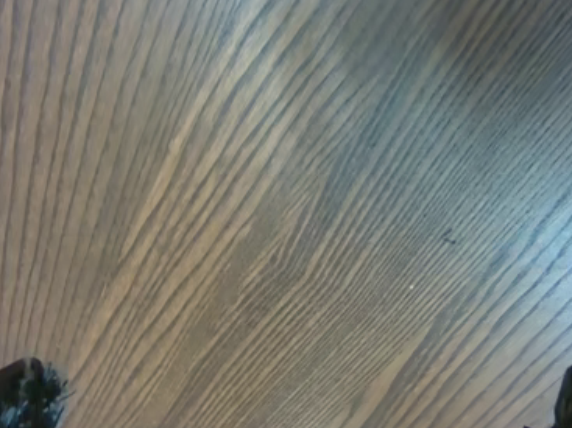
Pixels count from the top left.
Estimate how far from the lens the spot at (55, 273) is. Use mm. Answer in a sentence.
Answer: Measured from the camera, the spot at (55, 273) is 319 millimetres away.
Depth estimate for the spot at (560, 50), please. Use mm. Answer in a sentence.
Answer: The camera sees the spot at (560, 50) at a depth of 195 millimetres.
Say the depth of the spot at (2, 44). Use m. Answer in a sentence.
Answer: The spot at (2, 44) sits 0.253 metres from the camera.
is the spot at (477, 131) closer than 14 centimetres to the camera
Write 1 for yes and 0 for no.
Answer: 0
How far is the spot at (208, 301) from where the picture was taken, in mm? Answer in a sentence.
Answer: Seen from the camera, the spot at (208, 301) lies at a depth of 301 millimetres.
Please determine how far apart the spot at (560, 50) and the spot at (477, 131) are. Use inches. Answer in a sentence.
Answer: The direct distance between the spot at (560, 50) and the spot at (477, 131) works out to 1.8 inches.
